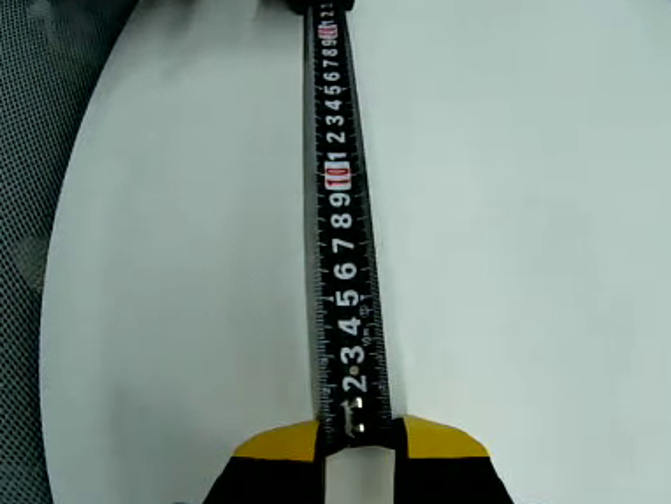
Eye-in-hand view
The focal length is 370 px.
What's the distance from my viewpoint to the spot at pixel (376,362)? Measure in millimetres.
114
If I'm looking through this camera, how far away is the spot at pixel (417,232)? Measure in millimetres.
146
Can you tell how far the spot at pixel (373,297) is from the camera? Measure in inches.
4.7
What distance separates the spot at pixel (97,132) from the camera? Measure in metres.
0.182
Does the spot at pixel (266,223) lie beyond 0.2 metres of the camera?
nope
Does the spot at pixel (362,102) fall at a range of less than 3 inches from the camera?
nope
